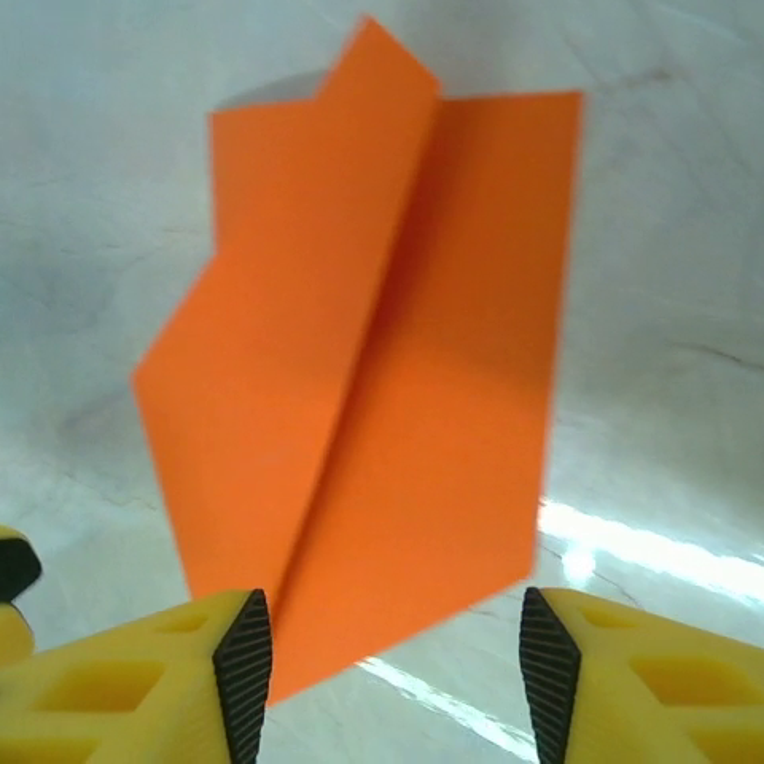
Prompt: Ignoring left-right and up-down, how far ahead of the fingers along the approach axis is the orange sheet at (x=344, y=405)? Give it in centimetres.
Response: 7 centimetres

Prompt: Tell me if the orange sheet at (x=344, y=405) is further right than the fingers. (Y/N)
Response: N

